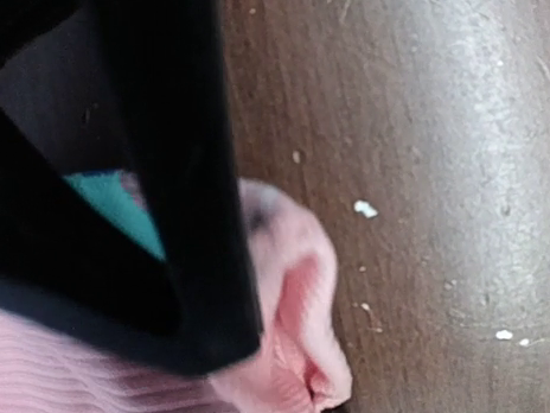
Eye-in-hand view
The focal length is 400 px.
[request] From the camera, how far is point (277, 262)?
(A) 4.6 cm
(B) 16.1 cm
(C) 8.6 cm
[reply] (C)
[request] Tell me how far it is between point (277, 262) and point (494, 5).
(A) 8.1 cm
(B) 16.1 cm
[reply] (A)
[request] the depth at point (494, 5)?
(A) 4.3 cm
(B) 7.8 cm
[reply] (B)
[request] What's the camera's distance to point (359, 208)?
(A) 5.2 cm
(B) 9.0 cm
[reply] (B)
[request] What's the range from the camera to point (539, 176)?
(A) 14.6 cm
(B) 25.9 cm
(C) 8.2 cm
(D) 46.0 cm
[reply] (C)
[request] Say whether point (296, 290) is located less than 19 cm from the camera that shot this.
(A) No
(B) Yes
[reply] (B)
